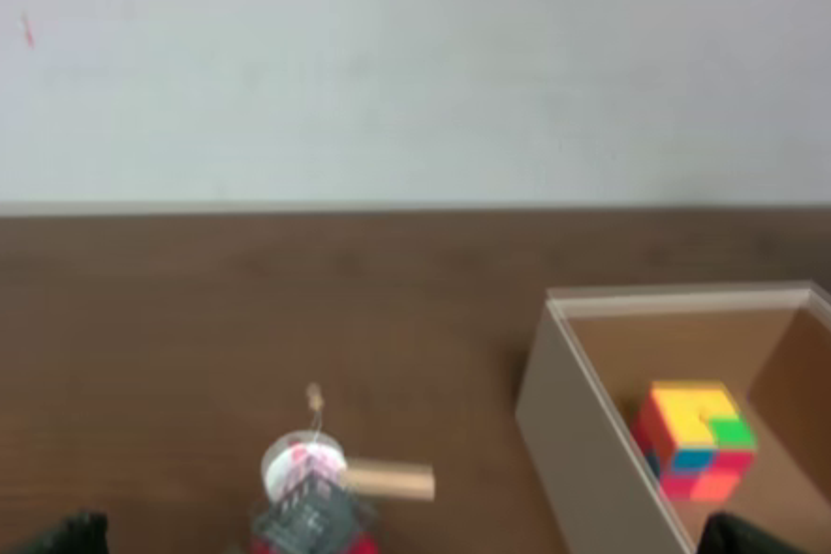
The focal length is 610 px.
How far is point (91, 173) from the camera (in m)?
0.585
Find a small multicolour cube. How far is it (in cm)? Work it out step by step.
Pixel: (692, 432)
Opposite edges: (693, 384), (693, 498)
Size in the image = 498 − 384 = 114 px
Real size ≈ 7.0 cm
Distance from the camera = focal length × real size ÷ size in the image = 610 × 7.0 ÷ 114 = 37.5 cm
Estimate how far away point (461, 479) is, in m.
0.383
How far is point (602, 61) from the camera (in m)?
0.580
